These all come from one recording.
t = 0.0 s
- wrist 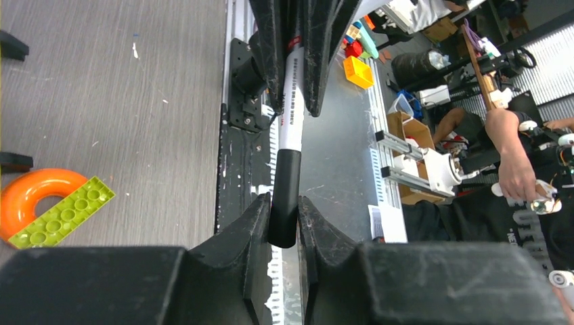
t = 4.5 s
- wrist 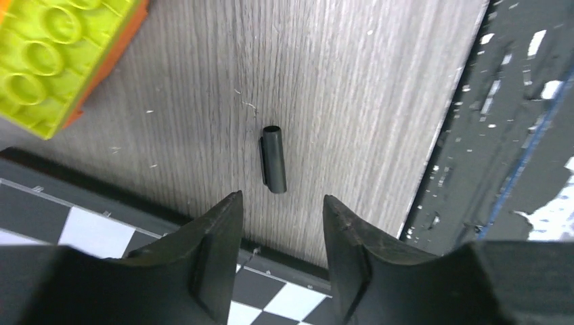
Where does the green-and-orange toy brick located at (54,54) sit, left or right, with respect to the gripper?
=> Left
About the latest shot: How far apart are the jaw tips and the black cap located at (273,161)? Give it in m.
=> 0.03 m
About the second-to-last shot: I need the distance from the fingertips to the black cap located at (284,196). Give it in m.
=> 0.02 m
